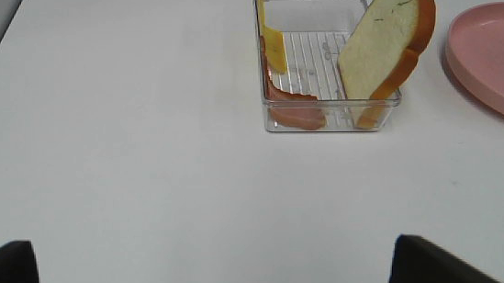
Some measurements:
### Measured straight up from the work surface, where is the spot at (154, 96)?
0 millimeters

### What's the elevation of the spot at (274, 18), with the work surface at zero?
19 millimeters

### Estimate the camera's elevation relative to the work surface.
352 millimeters

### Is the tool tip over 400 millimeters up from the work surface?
no

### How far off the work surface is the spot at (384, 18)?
92 millimeters

